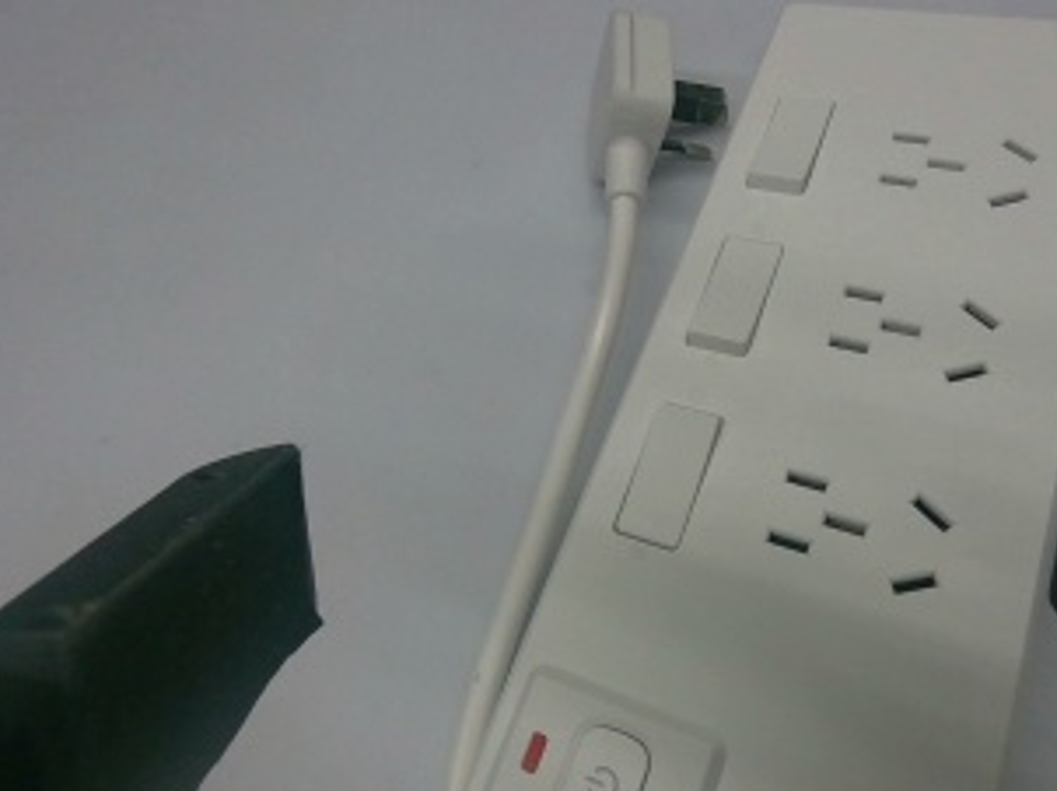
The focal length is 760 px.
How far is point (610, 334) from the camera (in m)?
0.180
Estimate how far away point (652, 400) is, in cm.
16.3
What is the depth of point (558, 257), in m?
0.216
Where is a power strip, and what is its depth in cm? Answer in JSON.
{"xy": [761, 687], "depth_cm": 13.4}
